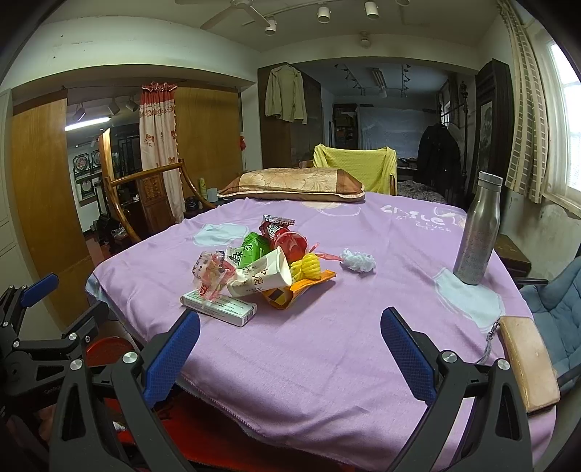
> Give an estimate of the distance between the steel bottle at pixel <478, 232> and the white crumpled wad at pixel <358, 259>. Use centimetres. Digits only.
23.8
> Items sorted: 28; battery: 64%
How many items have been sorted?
28 items
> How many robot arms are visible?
Two
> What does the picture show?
Two black robot arms reach over a large cloth-covered table with a pile of assorted items on it, in a cluttered room.
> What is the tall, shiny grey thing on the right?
It is a metal bottle with a lid.
